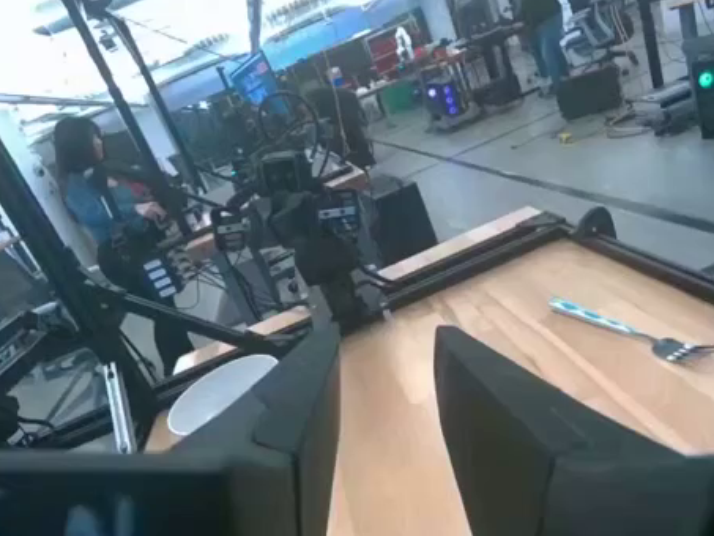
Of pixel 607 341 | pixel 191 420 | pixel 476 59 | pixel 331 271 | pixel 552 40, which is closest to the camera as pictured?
pixel 607 341

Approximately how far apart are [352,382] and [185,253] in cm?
142.8

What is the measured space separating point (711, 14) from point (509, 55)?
78.70 inches

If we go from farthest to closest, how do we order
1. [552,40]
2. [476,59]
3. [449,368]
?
[476,59] → [552,40] → [449,368]

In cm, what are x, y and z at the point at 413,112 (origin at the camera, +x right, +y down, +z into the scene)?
(54.4, -150.1, 499.6)

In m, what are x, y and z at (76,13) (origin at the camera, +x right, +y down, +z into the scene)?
(-1.074, -0.973, 1.927)

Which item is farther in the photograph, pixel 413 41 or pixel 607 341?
pixel 413 41

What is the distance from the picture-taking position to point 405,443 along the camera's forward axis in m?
0.534

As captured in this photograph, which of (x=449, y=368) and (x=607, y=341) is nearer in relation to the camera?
(x=449, y=368)

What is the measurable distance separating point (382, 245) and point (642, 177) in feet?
5.289

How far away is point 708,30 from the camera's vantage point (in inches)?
121.87

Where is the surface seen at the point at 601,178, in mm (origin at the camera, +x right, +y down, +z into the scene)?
(1493, -545, 3176)

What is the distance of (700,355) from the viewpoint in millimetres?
491

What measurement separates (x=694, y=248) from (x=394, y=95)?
332.6cm

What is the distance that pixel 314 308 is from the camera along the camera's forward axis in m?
0.812

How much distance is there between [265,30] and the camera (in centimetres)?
447.0

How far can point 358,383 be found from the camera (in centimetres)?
66.7

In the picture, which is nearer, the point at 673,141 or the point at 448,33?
the point at 673,141

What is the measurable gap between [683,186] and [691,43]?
1.050m

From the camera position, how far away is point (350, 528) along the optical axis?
46.2cm

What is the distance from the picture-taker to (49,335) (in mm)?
732

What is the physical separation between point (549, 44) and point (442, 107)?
1.077 m

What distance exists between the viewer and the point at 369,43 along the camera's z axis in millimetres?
4709
